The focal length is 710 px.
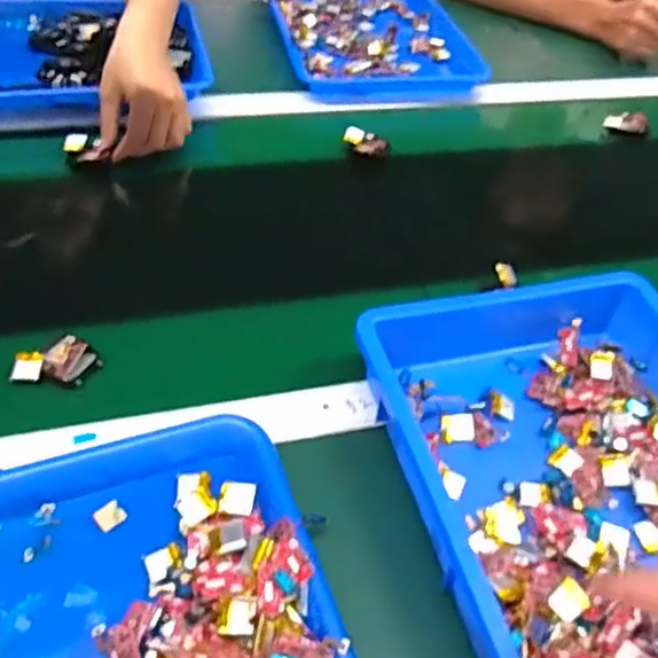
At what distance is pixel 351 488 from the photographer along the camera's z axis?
504 millimetres

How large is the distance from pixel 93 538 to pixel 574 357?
0.37 metres

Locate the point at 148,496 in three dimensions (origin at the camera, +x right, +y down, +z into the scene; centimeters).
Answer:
(-11.5, 10.7, 46.9)

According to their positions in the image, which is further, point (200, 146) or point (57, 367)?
point (200, 146)

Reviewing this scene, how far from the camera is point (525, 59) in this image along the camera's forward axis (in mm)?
983

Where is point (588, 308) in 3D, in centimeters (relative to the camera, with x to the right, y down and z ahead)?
(21.5, -1.7, 58.3)

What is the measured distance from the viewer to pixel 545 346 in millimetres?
582

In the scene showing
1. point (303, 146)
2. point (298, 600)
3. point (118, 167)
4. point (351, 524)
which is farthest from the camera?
point (303, 146)

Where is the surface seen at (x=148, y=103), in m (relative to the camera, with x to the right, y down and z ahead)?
(-0.172, -0.215, 0.677)

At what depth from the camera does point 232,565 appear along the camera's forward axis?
43.5 centimetres

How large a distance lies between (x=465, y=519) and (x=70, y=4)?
76.4cm

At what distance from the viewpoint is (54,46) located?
0.81 m

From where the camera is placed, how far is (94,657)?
15.87 inches

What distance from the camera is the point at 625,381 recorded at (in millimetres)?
549

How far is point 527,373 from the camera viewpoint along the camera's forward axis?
1.850 ft

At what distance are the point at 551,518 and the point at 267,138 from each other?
0.53m

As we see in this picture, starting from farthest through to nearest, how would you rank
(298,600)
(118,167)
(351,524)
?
1. (118,167)
2. (351,524)
3. (298,600)

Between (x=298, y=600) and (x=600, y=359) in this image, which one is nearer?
(x=298, y=600)

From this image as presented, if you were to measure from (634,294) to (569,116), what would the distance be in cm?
91.0

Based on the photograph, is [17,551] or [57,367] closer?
[17,551]

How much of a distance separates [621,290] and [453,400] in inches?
6.77

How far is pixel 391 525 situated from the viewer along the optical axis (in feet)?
1.61

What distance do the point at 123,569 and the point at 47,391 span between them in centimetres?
15.5
